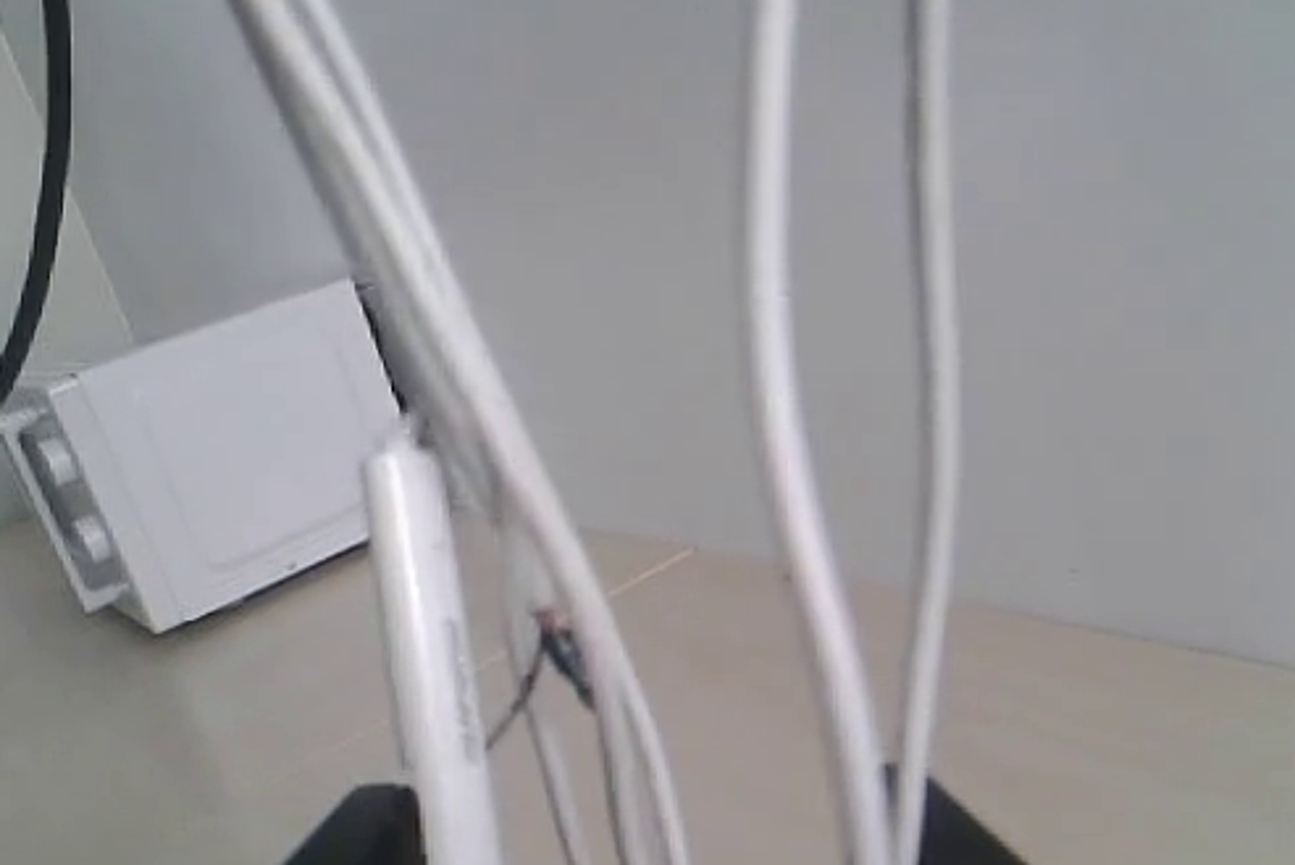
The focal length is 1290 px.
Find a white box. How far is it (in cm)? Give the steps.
Pixel: (190, 469)
Endpoints: (169, 340), (259, 590)
Apparent size = √((259 - 169)² + (590 - 340)²) = 266 px
Real size ≈ 24.4 cm
Depth = focal length × real size / apparent size = 1290 × 24.4 / 266 = 118.3 cm
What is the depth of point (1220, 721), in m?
0.60
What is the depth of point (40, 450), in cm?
121.0
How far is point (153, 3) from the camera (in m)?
1.42
